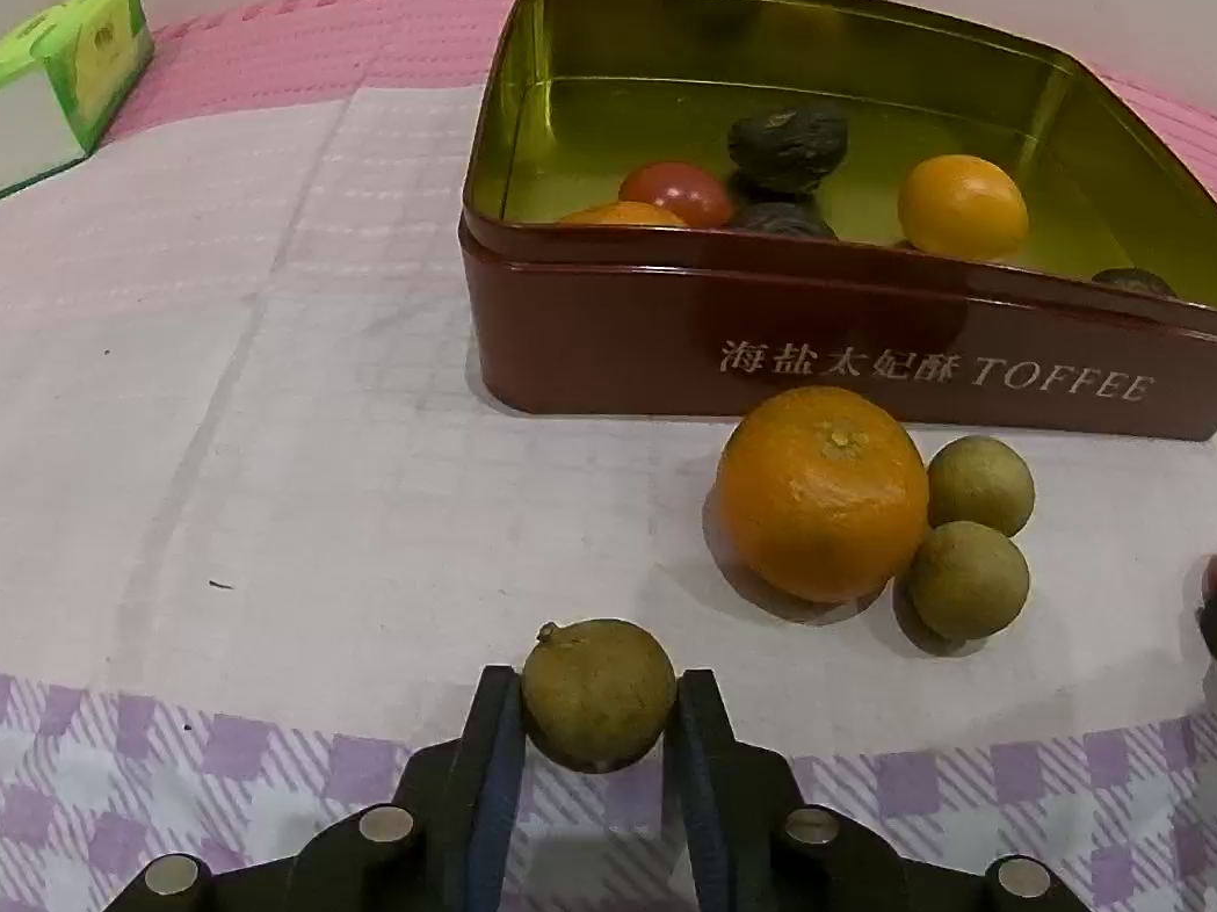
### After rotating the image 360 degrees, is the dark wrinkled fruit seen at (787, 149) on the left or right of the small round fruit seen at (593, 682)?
Right

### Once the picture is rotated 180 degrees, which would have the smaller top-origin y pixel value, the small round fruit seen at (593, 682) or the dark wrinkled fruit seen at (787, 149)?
The small round fruit

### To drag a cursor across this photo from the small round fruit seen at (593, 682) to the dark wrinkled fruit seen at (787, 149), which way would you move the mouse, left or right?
Right

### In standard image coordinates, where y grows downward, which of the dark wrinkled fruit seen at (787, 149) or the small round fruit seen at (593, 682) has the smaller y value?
The dark wrinkled fruit

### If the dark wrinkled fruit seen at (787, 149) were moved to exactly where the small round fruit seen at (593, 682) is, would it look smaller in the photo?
No

